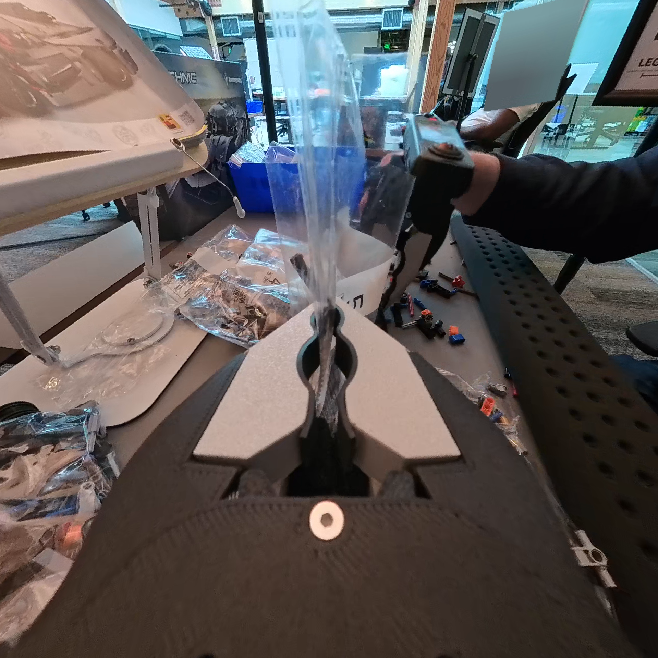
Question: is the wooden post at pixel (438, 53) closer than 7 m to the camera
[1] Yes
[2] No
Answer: [1] Yes

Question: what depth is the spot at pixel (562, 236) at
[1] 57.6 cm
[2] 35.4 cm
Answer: [2] 35.4 cm

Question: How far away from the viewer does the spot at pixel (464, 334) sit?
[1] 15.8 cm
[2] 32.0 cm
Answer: [2] 32.0 cm

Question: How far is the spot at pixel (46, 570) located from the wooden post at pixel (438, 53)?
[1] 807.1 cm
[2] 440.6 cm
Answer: [2] 440.6 cm

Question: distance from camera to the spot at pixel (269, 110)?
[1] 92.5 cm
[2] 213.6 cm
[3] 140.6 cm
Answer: [3] 140.6 cm

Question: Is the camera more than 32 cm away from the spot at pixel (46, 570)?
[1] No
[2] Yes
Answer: [1] No

